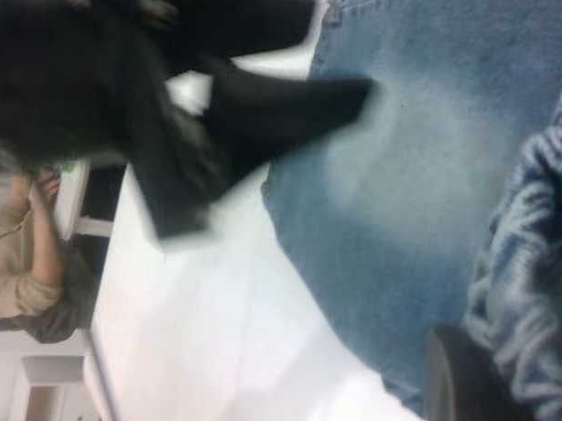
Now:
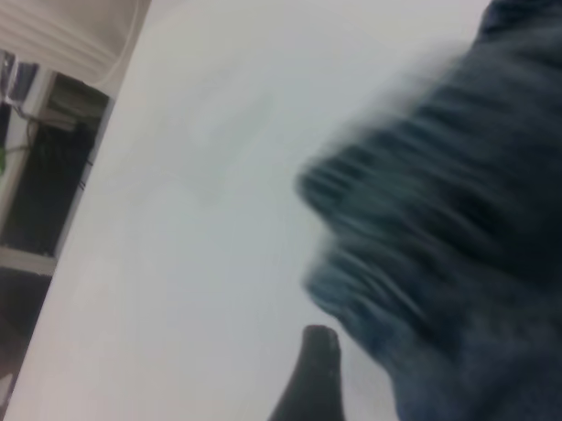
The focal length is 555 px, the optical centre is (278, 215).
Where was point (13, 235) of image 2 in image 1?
[94, 206]
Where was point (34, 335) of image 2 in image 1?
[107, 273]
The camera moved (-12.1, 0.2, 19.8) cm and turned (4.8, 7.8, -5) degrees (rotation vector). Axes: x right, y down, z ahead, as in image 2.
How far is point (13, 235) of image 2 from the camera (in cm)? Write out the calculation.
In image 1: (94, 206)
Lens distortion: small
Without the rotation = (94, 206) rotated by (-4.8, -7.8, 5) degrees = (5, 233)
Shift in x = 5 − 13 = -8 px, too small to triangulate
Depth ≈ 139.7 cm
